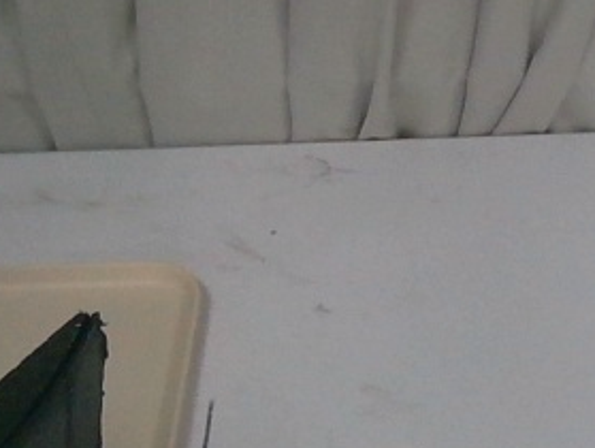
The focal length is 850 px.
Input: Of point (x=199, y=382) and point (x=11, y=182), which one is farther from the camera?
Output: Point (x=11, y=182).
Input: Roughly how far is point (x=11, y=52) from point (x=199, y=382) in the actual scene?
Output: 268 mm.
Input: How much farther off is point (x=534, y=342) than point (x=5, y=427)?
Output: 381 mm.
